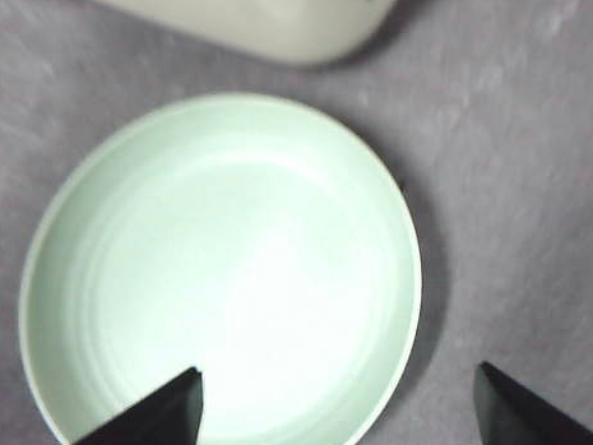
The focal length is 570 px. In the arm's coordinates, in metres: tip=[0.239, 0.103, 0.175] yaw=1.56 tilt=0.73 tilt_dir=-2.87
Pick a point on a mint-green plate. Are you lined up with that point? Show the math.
Mint-green plate: pixel (232, 240)
Going straight down, the gripper lands at: (416, 413)
Gap right in the image ~ -0.092 m
Gap up in the image ~ 0.086 m
Image right, in the arm's axes = (cos(yaw), sin(yaw)) = (cos(1.56), sin(1.56)) = (0.011, 1.000)
Image up, in the arm's axes = (-sin(yaw), cos(yaw)) = (-1.000, 0.011)
Move = gap right * image right + gap up * image up = -0.092 * (0.011, 1.000) + 0.086 * (-1.000, 0.011) = (-0.087, -0.091) m
New position = tip + move = (0.239, 0.103) + (-0.087, -0.091) = (0.152, 0.012) m
Length of the move = sqrt((-0.087)**2 + (-0.091)**2) = 0.126 m
Lined up (within 0.02 m)? 0.126 >= 0.02, so no
